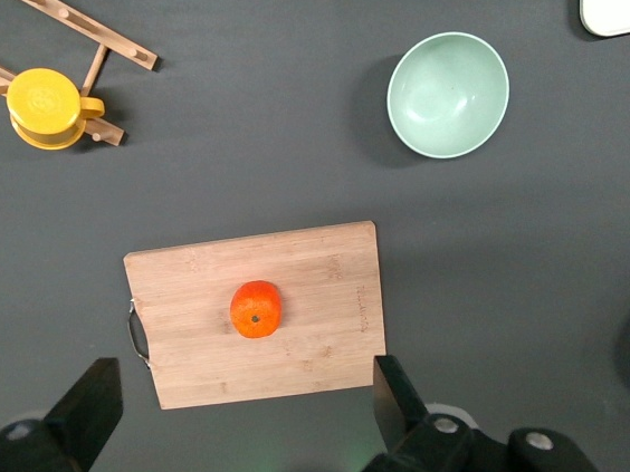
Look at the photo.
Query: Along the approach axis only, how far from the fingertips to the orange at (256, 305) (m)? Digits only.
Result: 0.356
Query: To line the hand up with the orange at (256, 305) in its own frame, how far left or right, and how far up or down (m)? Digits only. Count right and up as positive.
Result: -0.014, -0.071
